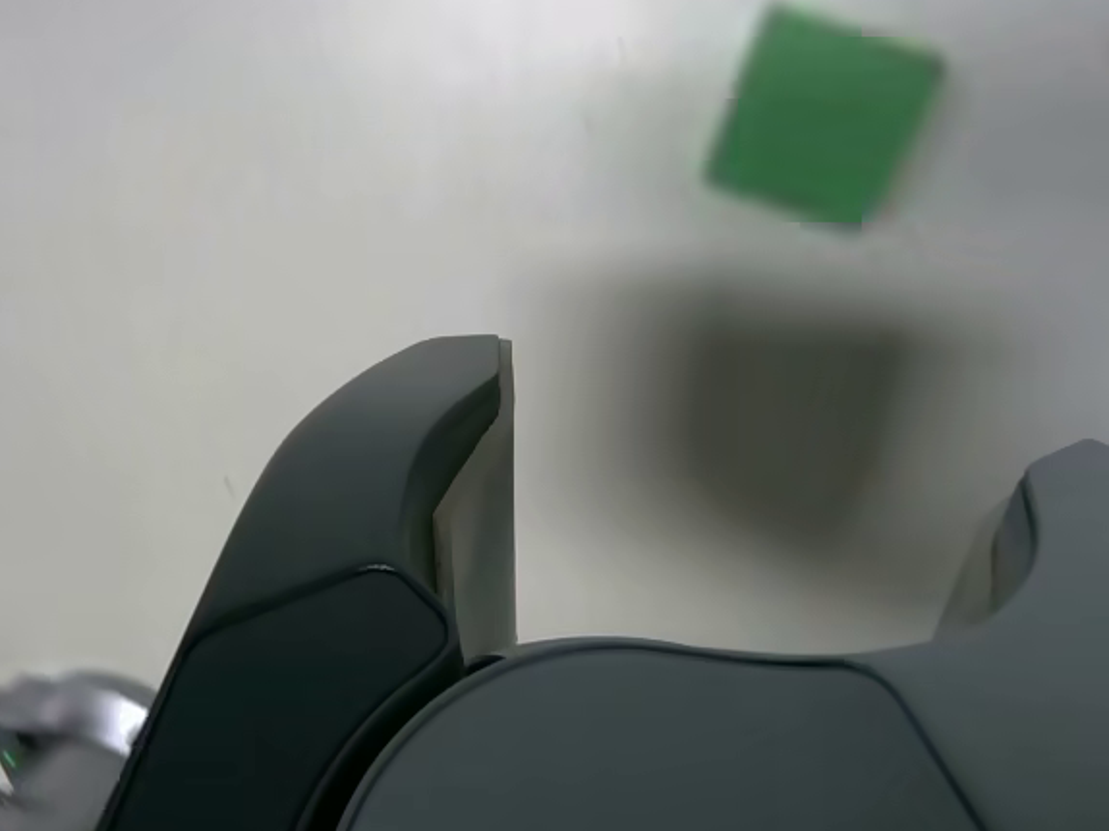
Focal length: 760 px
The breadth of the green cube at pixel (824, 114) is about 50 millimeters.
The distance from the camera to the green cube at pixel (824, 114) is 200 millimeters.
